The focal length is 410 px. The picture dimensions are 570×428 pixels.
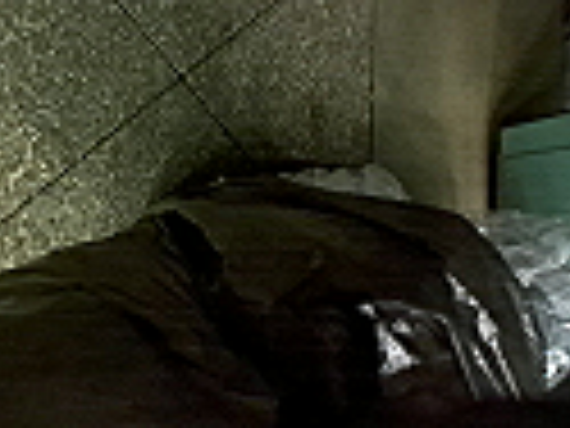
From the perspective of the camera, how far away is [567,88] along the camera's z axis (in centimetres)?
117.5

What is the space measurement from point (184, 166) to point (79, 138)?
18.2 cm

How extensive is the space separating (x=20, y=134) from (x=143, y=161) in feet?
0.654

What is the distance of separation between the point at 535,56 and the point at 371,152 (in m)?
0.545

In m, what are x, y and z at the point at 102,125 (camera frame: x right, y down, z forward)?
(-0.314, -0.154, 0.689)

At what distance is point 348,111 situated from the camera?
0.872m

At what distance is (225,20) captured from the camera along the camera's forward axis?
2.536 ft

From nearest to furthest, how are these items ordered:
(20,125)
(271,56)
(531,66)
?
(20,125), (271,56), (531,66)

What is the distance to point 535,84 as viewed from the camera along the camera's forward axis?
3.528 ft

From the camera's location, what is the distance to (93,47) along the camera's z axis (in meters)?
0.684

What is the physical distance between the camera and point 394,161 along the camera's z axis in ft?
2.983

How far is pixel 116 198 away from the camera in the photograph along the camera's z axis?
695 mm

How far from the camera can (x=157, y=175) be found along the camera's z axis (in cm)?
72.2

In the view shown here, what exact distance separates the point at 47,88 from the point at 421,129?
2.457 ft

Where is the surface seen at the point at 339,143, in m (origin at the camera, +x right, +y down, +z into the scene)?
(0.111, -0.145, 0.861)

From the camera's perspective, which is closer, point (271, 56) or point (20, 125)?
point (20, 125)

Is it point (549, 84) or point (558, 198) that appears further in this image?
point (549, 84)

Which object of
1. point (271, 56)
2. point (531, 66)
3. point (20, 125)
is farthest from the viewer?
point (531, 66)

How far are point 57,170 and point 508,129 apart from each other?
92.1cm

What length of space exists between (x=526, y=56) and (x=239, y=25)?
735 millimetres

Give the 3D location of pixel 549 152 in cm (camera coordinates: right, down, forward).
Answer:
(51.6, -12.1, 85.7)

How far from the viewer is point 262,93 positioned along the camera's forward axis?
798 millimetres

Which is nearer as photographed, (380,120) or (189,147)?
(189,147)
